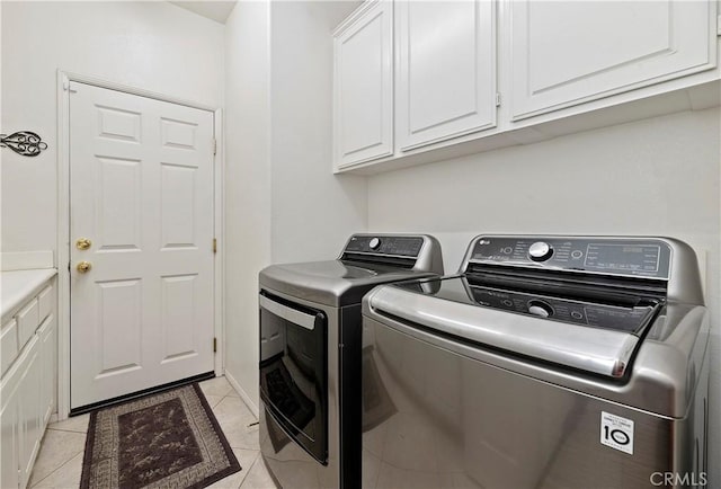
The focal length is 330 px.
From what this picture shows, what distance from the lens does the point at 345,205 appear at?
2.09 metres

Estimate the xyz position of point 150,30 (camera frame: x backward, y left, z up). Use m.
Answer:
(-2.23, 1.44, 1.46)

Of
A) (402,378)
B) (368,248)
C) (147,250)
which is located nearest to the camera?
(402,378)

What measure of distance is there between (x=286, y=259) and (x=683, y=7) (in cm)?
174

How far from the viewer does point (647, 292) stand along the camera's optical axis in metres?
0.92

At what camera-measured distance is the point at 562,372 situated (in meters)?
0.57

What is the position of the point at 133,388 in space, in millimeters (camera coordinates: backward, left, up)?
(-2197, 1527, -966)

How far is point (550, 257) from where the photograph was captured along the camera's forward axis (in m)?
1.15

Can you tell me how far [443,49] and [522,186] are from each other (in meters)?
0.67

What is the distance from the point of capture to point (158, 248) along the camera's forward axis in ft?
7.45

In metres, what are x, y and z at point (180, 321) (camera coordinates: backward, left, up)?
(-2.37, 1.30, -0.56)

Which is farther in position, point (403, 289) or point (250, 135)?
point (250, 135)

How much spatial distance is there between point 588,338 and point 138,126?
2.67m

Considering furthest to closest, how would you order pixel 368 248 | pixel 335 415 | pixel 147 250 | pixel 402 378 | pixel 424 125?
pixel 147 250 → pixel 368 248 → pixel 424 125 → pixel 335 415 → pixel 402 378

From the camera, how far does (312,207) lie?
76.7 inches

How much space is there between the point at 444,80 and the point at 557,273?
88 centimetres

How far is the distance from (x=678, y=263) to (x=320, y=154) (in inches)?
65.5

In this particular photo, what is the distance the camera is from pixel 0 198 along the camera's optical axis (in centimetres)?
179

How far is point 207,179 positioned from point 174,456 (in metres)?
1.76

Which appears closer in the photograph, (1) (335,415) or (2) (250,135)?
(1) (335,415)

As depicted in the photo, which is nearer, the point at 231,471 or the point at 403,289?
the point at 403,289

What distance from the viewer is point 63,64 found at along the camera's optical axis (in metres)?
1.96

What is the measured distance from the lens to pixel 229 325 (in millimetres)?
2432
